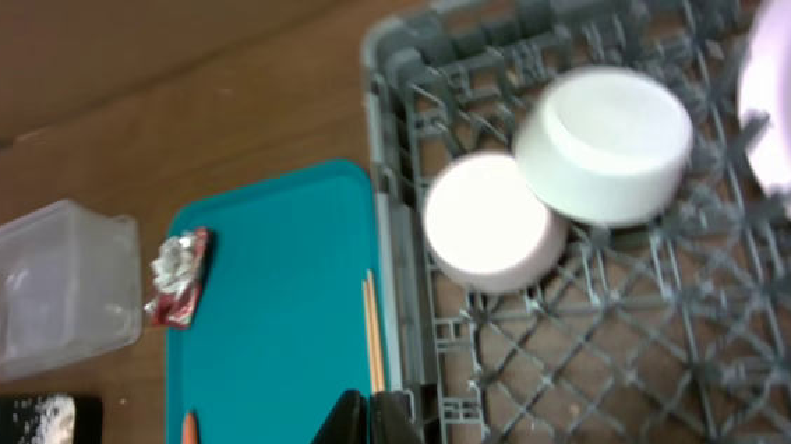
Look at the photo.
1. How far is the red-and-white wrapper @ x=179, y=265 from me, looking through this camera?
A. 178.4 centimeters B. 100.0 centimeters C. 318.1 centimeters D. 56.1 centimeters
D. 56.1 centimeters
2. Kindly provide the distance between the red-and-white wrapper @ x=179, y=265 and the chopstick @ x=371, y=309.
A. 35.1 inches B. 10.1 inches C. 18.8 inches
B. 10.1 inches
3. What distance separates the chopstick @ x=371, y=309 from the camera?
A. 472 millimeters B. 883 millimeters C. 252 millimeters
A. 472 millimeters
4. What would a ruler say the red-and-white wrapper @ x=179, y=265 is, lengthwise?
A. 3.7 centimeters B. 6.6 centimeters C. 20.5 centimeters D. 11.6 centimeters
D. 11.6 centimeters
